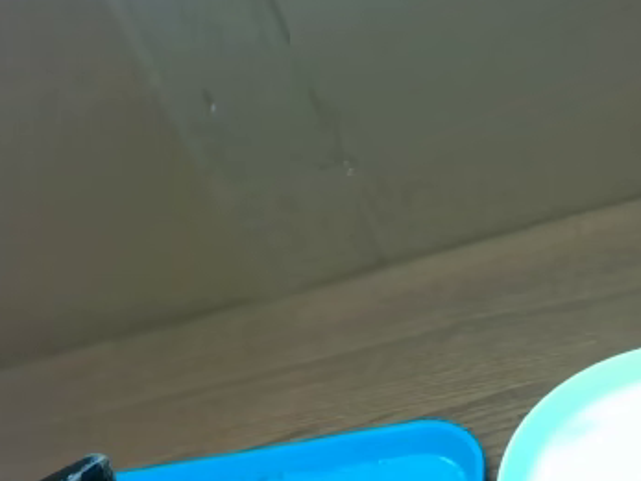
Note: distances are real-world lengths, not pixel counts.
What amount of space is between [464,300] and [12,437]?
483mm

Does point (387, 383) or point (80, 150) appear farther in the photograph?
point (80, 150)

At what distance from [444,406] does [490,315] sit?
0.109 metres

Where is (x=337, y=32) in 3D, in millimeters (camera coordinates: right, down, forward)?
(17, -184, 543)

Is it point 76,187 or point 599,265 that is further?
point 76,187

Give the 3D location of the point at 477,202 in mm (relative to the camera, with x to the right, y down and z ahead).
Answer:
(155, -37, 579)

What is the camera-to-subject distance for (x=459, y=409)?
1.280 feet

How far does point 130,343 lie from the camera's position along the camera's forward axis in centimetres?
76.4

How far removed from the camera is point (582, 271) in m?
0.481

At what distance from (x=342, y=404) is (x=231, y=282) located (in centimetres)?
29.5

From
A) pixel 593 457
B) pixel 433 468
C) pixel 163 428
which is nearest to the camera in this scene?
pixel 593 457

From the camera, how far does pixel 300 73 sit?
0.571 metres

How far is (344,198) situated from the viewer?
24.46 inches

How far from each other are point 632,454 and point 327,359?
0.936 feet

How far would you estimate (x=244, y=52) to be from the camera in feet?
1.894

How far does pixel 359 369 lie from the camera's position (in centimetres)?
49.1

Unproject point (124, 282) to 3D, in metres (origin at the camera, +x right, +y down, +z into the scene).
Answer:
(-0.234, 0.052, 0.765)

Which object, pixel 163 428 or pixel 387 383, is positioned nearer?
pixel 387 383

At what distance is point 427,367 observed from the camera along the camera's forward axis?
0.452m

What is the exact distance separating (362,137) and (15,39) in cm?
35.8

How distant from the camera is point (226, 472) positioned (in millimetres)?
425

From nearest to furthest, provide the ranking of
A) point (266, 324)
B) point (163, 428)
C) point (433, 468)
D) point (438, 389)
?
point (433, 468) < point (438, 389) < point (163, 428) < point (266, 324)

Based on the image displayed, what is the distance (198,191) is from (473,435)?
1.371 feet
